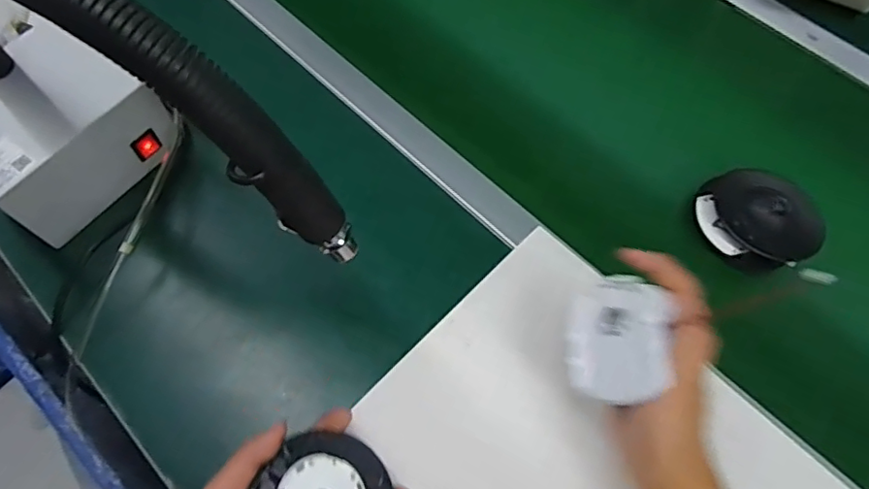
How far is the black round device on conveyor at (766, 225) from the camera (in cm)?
51.0
